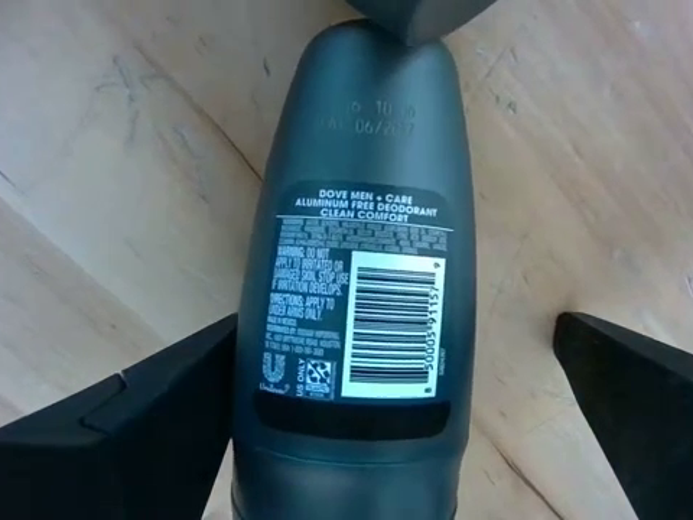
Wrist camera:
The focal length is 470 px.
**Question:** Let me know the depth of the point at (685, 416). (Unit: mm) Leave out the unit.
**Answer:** 69

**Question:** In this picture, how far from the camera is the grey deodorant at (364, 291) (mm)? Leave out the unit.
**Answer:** 70

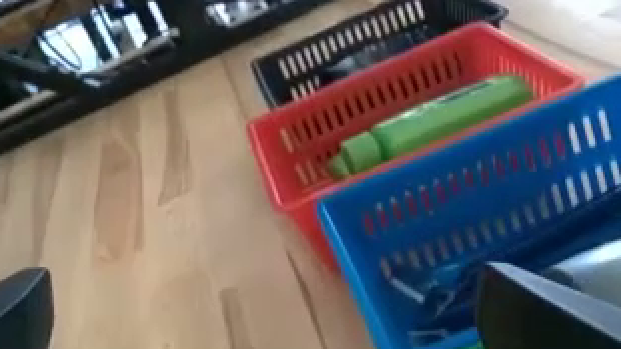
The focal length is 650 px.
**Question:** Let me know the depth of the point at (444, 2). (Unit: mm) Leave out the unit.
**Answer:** 496

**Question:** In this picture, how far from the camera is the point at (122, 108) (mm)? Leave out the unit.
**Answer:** 675

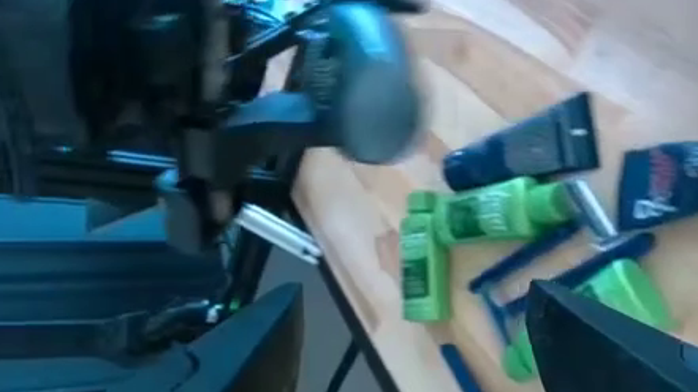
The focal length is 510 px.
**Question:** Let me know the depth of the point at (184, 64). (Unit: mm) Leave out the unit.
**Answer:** 197

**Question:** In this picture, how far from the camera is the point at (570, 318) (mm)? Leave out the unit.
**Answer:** 85

